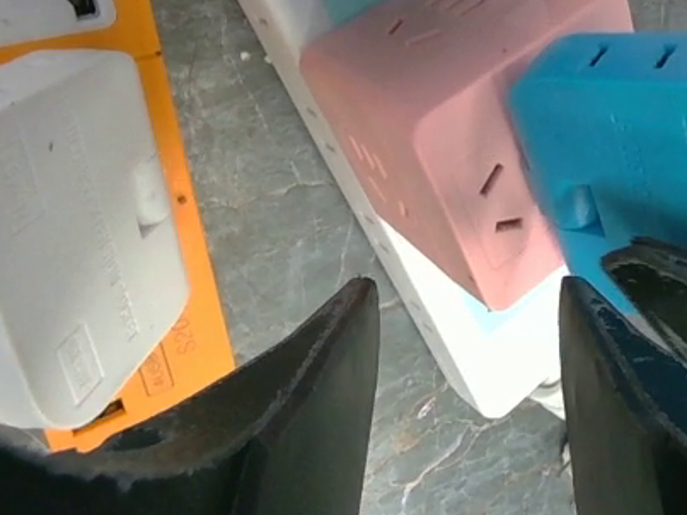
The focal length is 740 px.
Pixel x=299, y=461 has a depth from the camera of 8.2 cm.
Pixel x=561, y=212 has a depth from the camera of 15.1 cm.
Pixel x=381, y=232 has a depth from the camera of 23.2 cm.
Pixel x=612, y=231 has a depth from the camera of 14.4 cm.
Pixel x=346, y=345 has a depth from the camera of 11.0 cm.
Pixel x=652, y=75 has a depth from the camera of 11.3 cm.
